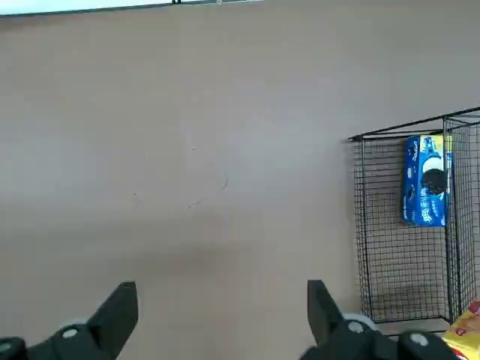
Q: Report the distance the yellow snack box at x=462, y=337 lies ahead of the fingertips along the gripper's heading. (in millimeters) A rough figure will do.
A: 192mm
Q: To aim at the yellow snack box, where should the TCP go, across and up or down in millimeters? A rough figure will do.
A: 287mm right, then 165mm down
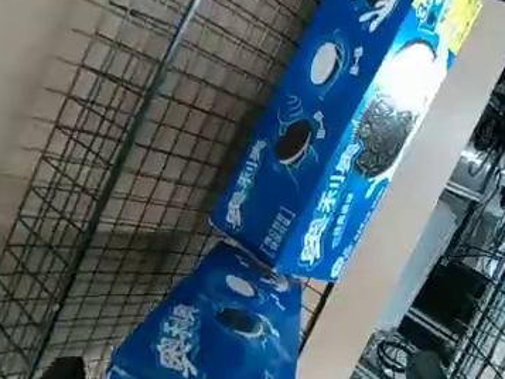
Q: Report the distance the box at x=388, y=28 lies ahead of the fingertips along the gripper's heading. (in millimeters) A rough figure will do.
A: 117mm
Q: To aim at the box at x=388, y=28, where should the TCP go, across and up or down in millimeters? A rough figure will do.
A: 58mm right, then 107mm up
